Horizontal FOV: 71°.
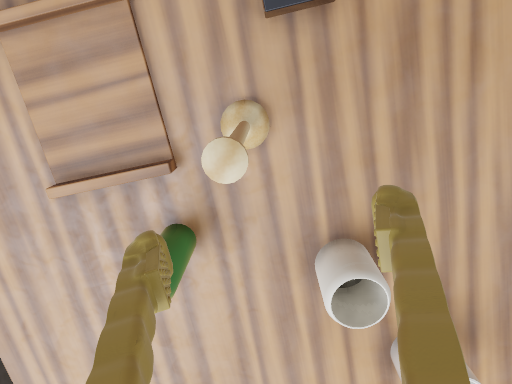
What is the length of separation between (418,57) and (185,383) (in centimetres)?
63.4

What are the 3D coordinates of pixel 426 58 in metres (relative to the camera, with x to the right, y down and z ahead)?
(0.222, -0.174, 0.468)

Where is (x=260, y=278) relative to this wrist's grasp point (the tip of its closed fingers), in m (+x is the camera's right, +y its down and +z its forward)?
(0.001, 0.118, 0.394)

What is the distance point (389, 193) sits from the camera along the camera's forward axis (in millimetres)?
151

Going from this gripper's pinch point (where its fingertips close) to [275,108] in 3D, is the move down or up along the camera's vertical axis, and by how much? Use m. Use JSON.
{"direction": "up", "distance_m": 0.134}

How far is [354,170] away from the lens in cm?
51.3

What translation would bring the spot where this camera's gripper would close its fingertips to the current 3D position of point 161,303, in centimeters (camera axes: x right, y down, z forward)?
(-4.3, 2.5, -3.2)

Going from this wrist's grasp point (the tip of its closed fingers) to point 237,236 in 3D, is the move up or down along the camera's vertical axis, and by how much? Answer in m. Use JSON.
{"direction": "down", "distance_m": 0.049}

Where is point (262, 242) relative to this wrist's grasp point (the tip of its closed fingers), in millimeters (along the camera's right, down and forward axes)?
(4, 58, 377)

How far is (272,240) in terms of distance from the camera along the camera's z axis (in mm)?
548

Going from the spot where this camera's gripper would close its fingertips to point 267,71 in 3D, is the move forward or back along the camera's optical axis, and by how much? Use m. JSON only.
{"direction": "forward", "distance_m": 0.306}

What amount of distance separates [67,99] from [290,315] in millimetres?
463

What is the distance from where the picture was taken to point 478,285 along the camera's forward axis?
0.559 m

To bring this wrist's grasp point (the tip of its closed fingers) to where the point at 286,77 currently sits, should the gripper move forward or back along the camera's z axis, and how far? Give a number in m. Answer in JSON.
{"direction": "forward", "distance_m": 0.307}

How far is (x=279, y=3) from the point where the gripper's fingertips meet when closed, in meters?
0.339

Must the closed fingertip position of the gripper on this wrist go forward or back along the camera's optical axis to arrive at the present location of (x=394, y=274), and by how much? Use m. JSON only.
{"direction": "back", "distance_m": 0.063}

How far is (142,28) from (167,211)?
253mm

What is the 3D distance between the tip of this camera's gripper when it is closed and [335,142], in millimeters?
357

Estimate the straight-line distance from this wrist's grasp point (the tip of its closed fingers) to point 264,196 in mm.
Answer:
356

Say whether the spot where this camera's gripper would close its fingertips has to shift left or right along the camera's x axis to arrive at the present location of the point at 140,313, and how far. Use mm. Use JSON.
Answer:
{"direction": "left", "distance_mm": 43}
